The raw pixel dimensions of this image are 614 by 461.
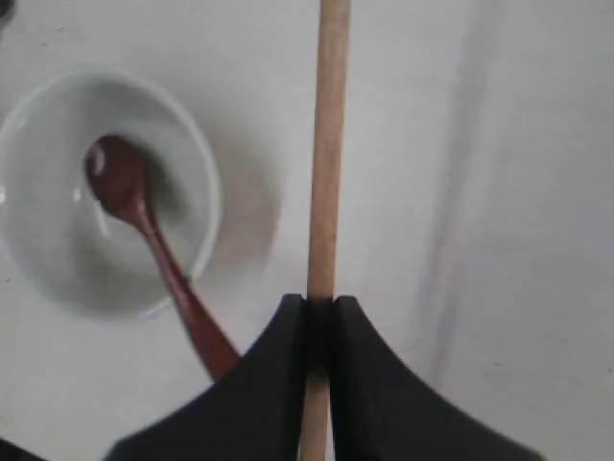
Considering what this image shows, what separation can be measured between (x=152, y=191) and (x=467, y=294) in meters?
0.186

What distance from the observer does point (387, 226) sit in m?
0.248

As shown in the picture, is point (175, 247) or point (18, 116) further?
point (175, 247)

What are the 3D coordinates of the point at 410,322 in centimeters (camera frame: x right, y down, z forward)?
(5.4, 5.8, 24.7)

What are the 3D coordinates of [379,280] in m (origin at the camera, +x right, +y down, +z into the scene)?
(0.038, 0.037, 0.250)

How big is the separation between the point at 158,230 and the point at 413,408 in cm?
19.3

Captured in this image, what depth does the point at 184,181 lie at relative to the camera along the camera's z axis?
10.88 inches

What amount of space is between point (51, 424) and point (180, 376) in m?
0.102

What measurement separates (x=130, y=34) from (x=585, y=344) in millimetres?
296

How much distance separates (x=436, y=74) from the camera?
9.43 inches

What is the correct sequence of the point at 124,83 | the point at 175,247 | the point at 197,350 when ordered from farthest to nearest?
the point at 175,247
the point at 124,83
the point at 197,350

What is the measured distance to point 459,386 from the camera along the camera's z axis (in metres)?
0.242

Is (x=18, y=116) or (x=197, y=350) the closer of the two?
(x=197, y=350)

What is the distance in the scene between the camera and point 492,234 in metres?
0.235

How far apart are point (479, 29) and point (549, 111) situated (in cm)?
5.3

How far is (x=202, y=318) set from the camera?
0.206 m

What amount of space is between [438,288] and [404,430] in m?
0.190

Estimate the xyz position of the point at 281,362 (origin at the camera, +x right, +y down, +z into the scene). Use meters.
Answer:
(-0.004, 0.026, 0.083)

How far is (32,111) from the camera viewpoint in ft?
0.793

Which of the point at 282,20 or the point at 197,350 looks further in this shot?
the point at 282,20

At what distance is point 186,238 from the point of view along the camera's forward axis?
0.277m

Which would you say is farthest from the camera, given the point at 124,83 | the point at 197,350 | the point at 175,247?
the point at 175,247

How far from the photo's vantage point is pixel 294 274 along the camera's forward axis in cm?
26.2
